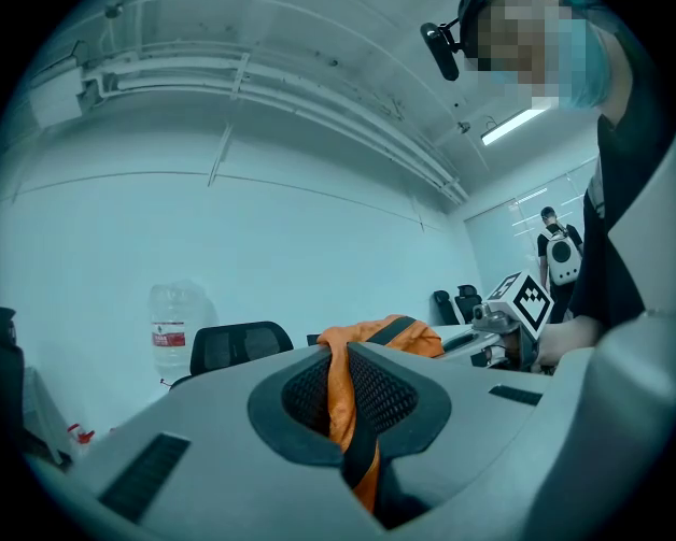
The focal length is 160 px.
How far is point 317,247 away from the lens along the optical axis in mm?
1247

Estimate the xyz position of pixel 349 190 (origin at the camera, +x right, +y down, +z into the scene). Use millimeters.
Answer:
(120, -856, 1629)

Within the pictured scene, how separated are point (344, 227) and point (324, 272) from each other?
495 millimetres

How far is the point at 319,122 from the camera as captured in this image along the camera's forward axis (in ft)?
3.878

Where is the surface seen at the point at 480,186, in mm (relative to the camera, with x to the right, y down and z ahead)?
(2800, -1636, 2333)

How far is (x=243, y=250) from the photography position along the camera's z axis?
97.2 centimetres

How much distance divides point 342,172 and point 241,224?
1261 millimetres

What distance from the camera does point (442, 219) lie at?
2.826m

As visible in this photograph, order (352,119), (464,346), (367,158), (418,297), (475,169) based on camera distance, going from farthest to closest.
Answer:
(475,169) > (367,158) > (418,297) > (352,119) > (464,346)

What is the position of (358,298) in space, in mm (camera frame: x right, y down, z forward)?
(173, 232, 1322)

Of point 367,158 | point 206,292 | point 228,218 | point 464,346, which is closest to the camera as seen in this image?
point 464,346

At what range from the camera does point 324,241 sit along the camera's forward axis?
1.302m

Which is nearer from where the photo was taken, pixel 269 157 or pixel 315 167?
pixel 269 157

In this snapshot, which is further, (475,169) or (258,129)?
(475,169)

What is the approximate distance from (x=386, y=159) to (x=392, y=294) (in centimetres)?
229.0

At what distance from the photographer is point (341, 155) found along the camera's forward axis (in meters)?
1.763

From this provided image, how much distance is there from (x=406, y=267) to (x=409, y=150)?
4.948 feet

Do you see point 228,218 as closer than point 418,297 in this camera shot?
Yes

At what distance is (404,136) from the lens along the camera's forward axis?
1424 millimetres

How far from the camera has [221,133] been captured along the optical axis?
1.033 metres

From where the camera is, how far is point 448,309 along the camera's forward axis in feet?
6.034

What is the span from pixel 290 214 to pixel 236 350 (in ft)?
3.314

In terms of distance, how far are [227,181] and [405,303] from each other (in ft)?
6.365
